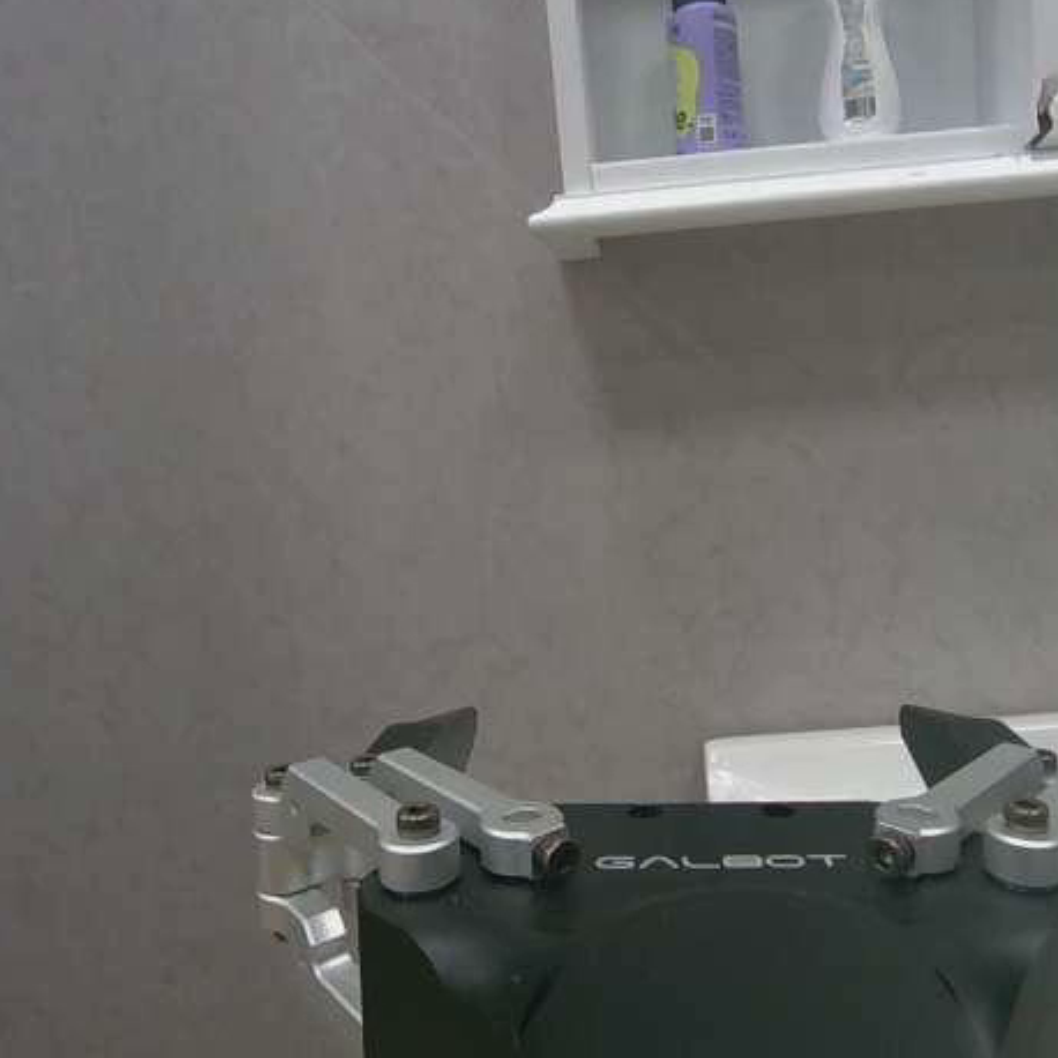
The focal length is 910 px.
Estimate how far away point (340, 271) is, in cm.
65.7
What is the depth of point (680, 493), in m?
0.67
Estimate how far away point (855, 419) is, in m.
0.66
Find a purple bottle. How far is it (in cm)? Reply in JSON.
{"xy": [703, 54], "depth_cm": 55.0}
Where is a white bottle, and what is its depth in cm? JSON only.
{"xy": [860, 47], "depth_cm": 54.6}
